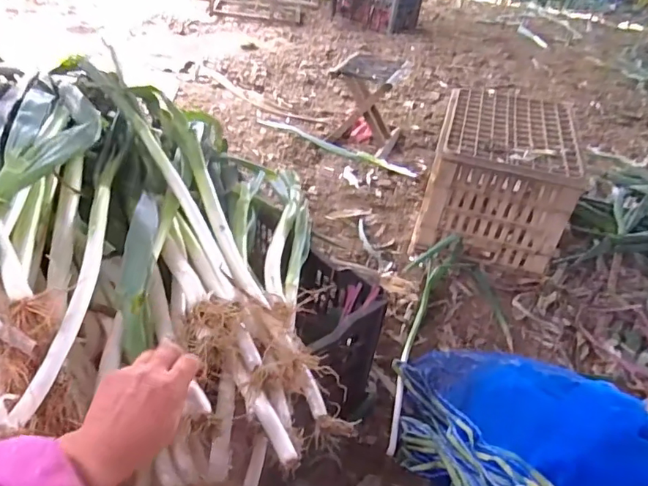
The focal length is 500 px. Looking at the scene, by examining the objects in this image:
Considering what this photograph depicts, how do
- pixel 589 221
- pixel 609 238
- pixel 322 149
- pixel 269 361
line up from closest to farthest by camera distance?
pixel 269 361, pixel 609 238, pixel 589 221, pixel 322 149

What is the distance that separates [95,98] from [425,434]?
2.754 ft

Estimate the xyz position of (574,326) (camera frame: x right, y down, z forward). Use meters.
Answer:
(0.576, 0.192, 1.188)

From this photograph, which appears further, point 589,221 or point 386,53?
point 386,53

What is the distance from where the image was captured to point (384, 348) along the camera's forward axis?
104.5 centimetres

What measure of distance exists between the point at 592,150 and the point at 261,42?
1.655m

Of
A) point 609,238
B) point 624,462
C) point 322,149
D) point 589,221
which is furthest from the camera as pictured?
point 322,149

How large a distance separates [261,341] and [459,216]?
75.1 centimetres

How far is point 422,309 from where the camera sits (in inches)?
45.16

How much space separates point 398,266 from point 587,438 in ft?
1.867

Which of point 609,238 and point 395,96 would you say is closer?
point 609,238

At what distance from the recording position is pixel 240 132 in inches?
71.42

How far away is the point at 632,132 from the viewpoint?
2.168 metres

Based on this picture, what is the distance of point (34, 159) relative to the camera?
601mm

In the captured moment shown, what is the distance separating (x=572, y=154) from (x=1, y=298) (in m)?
1.196

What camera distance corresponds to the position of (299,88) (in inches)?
86.61

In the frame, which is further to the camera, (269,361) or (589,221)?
(589,221)

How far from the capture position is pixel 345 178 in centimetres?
160.2

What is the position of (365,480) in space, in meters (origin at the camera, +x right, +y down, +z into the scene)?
(0.068, 0.391, 0.824)

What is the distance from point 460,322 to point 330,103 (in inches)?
49.53

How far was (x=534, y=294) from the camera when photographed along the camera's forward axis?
1.223 m

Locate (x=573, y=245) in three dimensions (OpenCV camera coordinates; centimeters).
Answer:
(66.0, 0.8, 137.2)

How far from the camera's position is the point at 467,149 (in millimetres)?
1197
